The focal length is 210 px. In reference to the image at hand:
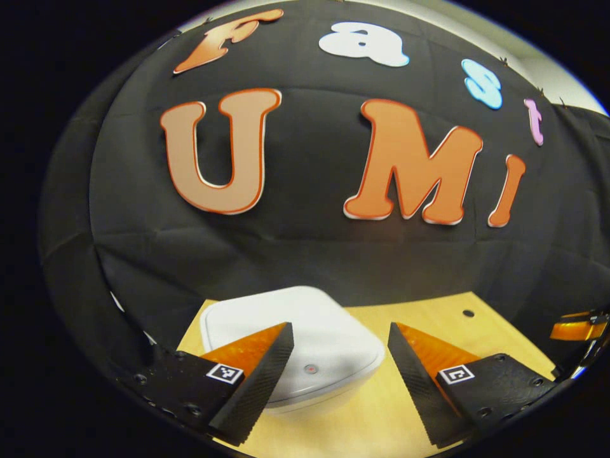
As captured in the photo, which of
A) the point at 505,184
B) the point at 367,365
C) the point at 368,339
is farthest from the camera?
the point at 505,184

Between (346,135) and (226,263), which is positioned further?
(226,263)

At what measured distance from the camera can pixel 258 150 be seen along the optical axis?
369 mm

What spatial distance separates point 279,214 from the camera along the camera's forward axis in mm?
469

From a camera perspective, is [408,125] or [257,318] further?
[408,125]

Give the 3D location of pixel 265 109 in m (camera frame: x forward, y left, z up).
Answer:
(0.319, 0.086, 0.254)

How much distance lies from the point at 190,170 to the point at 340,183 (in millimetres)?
358

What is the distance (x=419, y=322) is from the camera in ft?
1.878

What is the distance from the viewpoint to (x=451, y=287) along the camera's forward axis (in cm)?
63.8

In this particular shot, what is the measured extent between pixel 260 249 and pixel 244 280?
0.157 meters

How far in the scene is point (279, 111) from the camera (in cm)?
35.6

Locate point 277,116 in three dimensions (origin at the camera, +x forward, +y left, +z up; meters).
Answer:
(0.360, 0.067, 0.260)

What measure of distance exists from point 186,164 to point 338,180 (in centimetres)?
36.6

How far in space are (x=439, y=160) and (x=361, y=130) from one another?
210 millimetres

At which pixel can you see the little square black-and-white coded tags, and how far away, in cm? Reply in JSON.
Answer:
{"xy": [225, 373], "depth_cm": 6.6}

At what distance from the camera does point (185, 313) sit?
0.646m

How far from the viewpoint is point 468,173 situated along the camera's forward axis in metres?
0.399

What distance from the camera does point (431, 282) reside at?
24.00 inches
